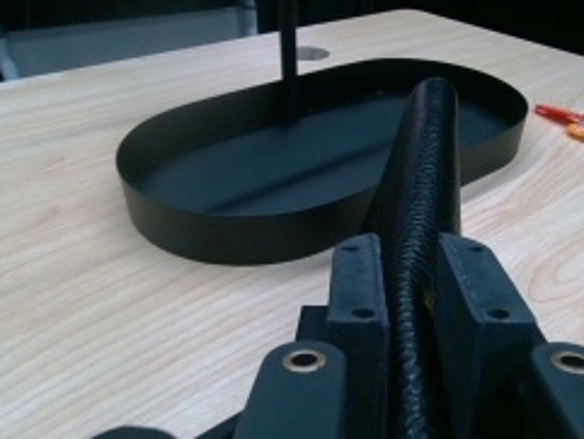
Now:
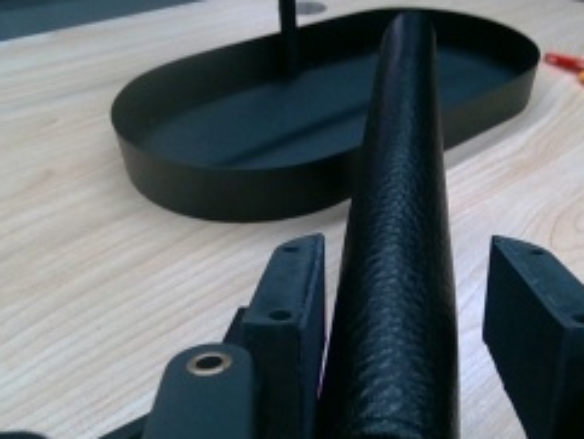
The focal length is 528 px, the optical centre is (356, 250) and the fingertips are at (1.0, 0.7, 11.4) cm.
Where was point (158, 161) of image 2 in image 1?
[157, 203]
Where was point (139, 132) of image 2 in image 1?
[140, 174]
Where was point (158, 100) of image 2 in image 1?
[162, 143]
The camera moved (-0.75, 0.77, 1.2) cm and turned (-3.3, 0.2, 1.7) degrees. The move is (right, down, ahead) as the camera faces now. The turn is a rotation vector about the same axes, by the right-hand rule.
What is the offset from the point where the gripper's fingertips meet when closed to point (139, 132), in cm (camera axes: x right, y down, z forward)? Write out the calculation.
In image 1: (140, 174)
Lens distortion: small, but there's too little parallax to triangulate reliably
Depth ≈ 30.6 cm
Right of the camera = (x − centre x) × depth / focal length = (139 − 356) × 30.6 / 528 = -12.6 cm
Down from the camera = (y − centre y) × depth / focal length = (132 − 250) × 30.6 / 528 = -6.8 cm
From the fingertips = (right, down, depth) − fingertips = (-12.6, -6.8, 30.6) − (1.0, 0.7, 11.4) = (-13.6, -7.5, 19.2) cm
Between the fingers? no
